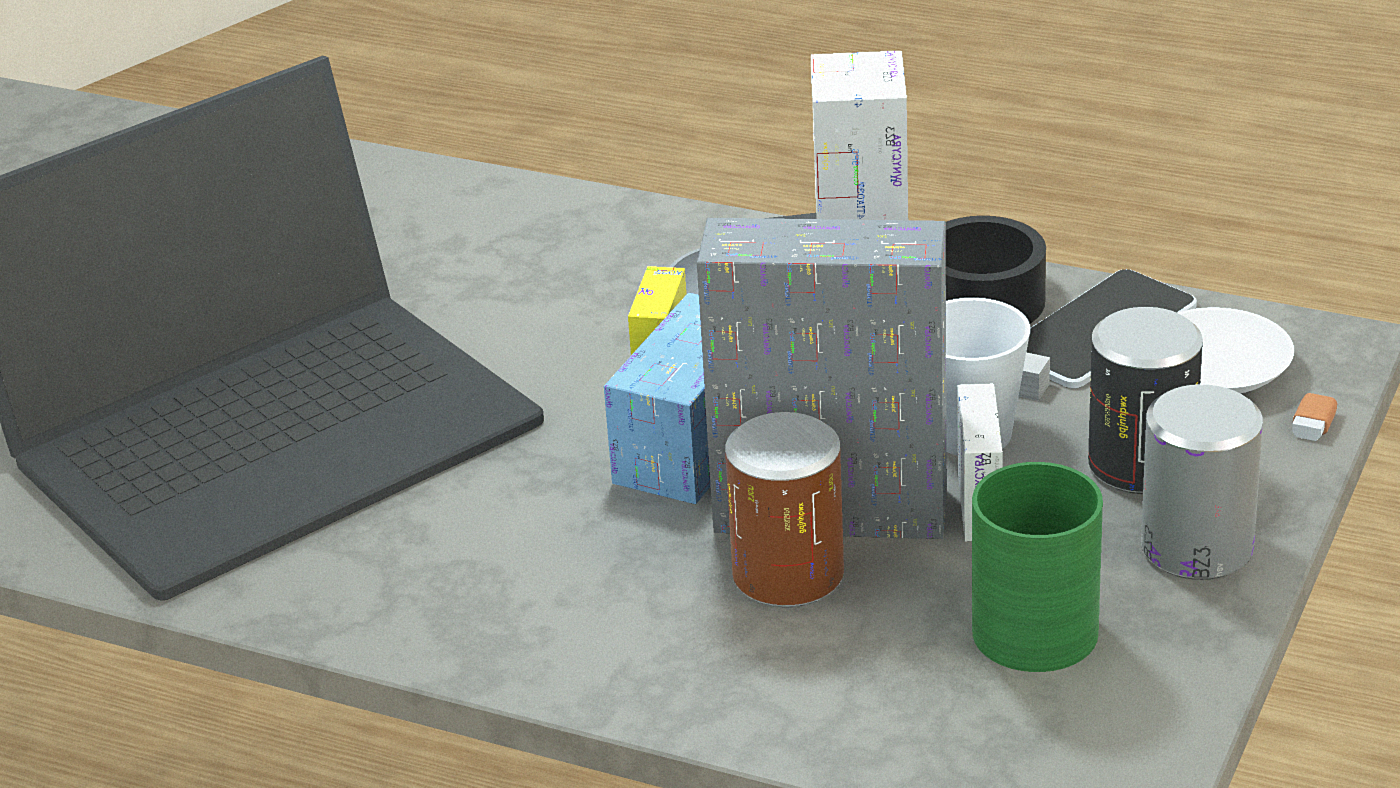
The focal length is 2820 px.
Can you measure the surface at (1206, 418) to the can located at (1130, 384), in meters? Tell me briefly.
Roughly 0.08m.

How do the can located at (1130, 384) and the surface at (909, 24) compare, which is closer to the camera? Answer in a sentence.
The can located at (1130, 384) is in front.

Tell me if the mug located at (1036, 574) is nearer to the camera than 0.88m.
no

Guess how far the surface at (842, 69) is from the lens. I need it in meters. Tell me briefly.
Approximately 2.01m.

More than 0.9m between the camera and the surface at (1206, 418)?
yes

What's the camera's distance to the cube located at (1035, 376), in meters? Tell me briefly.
About 2.02m from the camera.

